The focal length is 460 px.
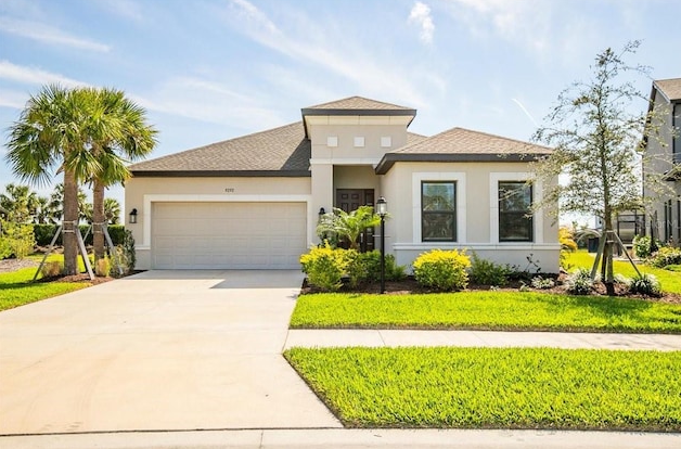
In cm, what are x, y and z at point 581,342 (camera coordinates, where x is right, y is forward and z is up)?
(323, 613, -157)

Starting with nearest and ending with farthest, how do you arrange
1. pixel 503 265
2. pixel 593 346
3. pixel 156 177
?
1. pixel 593 346
2. pixel 503 265
3. pixel 156 177

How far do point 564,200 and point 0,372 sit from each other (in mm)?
10504

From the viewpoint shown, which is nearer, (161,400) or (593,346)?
(161,400)

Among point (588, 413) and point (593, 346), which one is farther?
point (593, 346)

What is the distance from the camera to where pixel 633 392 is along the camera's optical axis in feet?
13.5

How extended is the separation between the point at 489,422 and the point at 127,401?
3.09 m

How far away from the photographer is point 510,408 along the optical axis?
12.3 ft

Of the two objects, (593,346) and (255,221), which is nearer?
(593,346)

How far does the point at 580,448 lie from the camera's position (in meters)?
3.25

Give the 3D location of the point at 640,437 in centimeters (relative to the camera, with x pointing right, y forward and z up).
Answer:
(223, 341, -159)

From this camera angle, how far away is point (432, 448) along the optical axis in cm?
325

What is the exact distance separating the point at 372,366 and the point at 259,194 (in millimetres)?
11235

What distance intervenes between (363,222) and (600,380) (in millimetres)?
7310

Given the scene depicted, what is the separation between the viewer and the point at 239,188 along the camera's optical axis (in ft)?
50.5

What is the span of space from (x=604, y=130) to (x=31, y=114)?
13.7m

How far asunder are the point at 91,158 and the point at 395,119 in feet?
29.2

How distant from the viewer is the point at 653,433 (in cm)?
348

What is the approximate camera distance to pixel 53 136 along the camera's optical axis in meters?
11.7

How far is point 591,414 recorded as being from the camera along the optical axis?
3649 millimetres

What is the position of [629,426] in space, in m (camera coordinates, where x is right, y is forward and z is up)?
(2.22, 3.53, -1.56)

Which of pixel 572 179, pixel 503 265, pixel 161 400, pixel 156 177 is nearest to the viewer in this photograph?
pixel 161 400

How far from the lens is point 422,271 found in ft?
33.8
